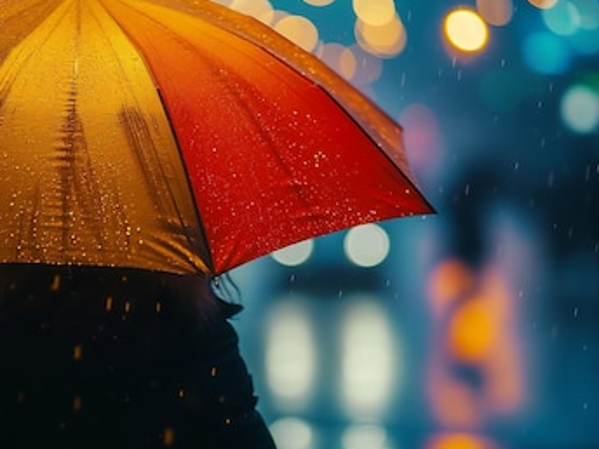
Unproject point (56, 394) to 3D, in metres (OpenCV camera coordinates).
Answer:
(-0.43, 0.30, 2.59)

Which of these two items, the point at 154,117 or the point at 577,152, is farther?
the point at 577,152

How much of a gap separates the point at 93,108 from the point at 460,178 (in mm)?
19928

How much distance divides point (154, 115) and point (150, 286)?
0.37m

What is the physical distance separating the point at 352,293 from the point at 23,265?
15989 mm

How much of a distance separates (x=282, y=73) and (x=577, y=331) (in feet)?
37.0

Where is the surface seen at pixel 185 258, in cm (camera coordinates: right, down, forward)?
(-21, 6, 270)

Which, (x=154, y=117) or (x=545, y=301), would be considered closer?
(x=154, y=117)

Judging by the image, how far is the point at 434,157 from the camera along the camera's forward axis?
39034 mm

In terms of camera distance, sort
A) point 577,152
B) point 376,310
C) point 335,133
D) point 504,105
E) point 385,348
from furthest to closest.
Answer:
point 504,105 → point 577,152 → point 376,310 → point 385,348 → point 335,133

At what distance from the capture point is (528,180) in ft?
105

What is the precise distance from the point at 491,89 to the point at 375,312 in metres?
23.4

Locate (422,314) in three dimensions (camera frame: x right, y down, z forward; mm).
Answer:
(1322, 966, 15869)

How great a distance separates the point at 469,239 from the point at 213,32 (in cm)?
1767

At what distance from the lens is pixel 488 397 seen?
10296mm

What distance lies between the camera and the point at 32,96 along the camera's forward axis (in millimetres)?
2798

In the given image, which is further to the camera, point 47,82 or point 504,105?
point 504,105

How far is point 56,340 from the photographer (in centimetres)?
257

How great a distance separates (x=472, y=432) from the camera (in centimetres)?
890

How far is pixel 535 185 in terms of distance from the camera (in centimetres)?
3170

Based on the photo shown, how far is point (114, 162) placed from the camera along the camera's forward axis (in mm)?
2776

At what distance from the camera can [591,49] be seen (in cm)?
3491

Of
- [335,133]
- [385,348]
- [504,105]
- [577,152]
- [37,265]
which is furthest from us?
[504,105]
